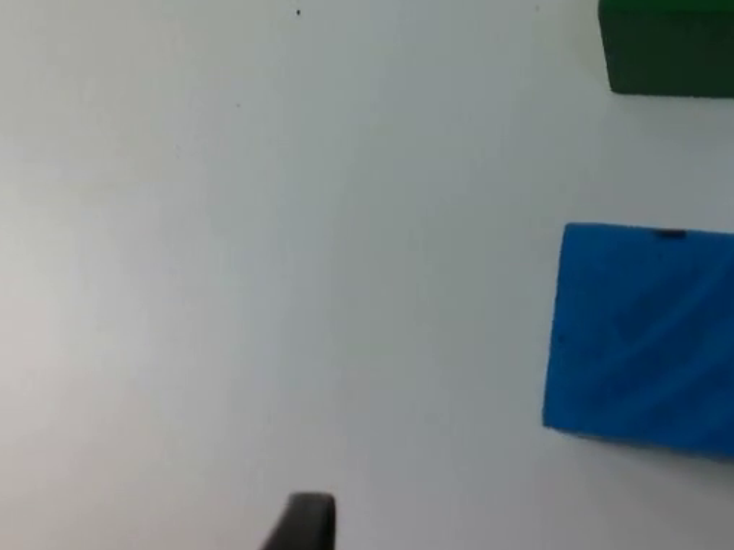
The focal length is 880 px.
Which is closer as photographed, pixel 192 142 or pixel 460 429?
pixel 460 429

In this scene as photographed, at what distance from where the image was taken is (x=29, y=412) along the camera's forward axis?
320 mm

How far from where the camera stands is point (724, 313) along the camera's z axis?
7.79 inches

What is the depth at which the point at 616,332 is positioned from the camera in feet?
0.677

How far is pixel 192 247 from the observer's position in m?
0.315

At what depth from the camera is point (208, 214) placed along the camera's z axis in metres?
0.316

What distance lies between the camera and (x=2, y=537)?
0.310 metres

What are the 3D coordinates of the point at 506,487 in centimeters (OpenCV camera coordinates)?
(4.1, 6.3, 25.7)

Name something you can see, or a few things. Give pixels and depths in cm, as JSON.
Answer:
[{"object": "blue cube", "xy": [666, 338], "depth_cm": 20.1}]

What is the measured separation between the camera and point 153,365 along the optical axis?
1.008 feet

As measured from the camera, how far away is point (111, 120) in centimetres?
34.1

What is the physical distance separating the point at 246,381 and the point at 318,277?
43mm

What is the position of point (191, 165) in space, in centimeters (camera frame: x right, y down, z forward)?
(-6.4, -4.0, 32.4)

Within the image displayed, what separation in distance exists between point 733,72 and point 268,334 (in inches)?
6.37

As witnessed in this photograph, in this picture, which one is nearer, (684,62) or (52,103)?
(684,62)

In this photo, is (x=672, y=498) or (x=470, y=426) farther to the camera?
(x=470, y=426)

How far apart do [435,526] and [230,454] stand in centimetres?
7.3

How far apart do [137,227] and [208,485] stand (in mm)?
100
